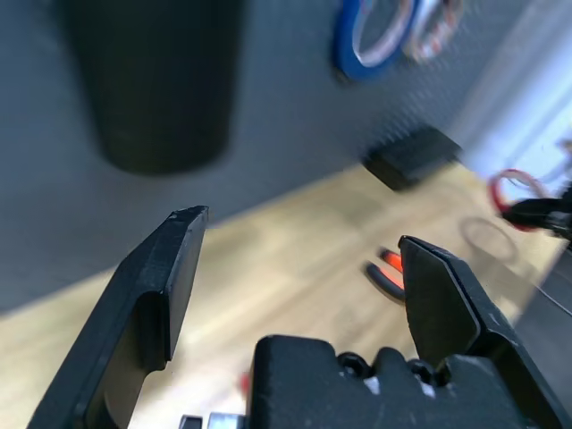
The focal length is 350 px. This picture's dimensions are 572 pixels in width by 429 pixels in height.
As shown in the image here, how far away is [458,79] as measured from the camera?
584 mm

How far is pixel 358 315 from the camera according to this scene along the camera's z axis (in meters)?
0.349

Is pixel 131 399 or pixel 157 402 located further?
pixel 157 402

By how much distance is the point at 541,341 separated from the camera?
1.079 meters

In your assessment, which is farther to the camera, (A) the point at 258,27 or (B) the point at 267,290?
(B) the point at 267,290

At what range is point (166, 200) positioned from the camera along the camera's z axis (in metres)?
0.297

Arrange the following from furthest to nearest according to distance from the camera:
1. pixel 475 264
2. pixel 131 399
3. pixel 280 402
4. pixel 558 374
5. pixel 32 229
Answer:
pixel 558 374 > pixel 475 264 > pixel 32 229 > pixel 131 399 > pixel 280 402

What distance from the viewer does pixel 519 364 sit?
7.3cm

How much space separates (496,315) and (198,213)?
0.089 meters

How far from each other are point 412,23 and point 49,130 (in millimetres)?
352

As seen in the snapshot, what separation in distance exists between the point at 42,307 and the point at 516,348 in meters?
0.346

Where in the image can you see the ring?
[515,186]

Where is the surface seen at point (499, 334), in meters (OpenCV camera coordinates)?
(0.049, 0.026, 0.078)

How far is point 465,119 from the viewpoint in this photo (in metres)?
0.738

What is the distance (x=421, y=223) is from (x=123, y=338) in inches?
17.67

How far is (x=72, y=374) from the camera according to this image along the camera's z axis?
0.061m

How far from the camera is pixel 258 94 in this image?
29.7cm

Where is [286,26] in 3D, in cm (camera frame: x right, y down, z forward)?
(0.3, -15.0, 27.5)
